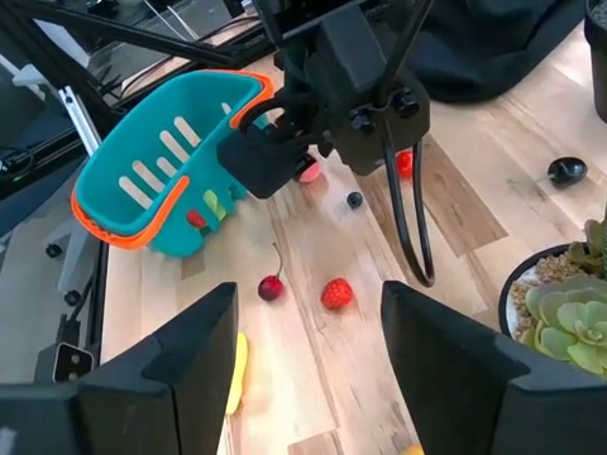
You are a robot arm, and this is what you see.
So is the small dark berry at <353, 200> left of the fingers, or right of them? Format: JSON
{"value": "right"}
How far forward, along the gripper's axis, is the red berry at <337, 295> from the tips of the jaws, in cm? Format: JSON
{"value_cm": 20.4}
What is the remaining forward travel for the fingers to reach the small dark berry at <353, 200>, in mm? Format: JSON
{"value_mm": 294}
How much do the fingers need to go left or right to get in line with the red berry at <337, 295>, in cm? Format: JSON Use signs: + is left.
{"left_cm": -3.9}
